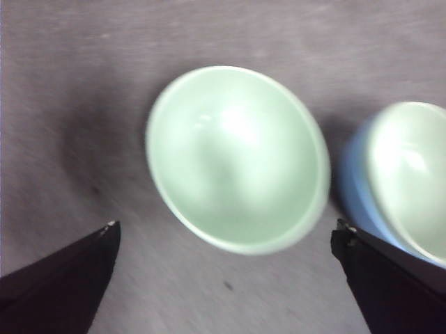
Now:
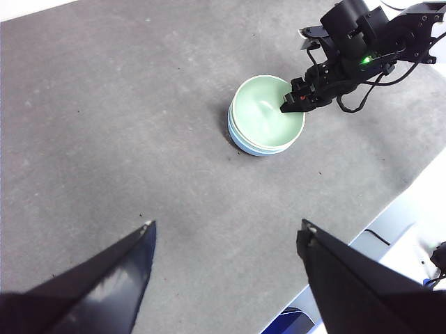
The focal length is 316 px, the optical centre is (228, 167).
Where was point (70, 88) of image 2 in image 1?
out of view
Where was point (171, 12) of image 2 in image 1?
out of view
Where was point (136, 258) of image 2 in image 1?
on the gripper
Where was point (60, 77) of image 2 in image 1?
out of view
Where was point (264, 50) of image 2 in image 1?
out of view
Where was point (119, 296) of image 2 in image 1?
on the gripper
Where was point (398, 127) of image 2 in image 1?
out of view
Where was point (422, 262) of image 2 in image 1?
out of view
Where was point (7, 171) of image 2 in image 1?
out of view
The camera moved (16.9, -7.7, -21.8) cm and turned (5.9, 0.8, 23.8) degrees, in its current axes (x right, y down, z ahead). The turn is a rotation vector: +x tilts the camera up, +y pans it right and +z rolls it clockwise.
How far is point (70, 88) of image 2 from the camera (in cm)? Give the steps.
In image 1: out of view, so can't triangulate
Depth by eye ≈ 62.7 cm
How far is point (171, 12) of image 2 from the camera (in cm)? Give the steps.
In image 1: out of view, so can't triangulate
Depth by eye ≈ 79.9 cm
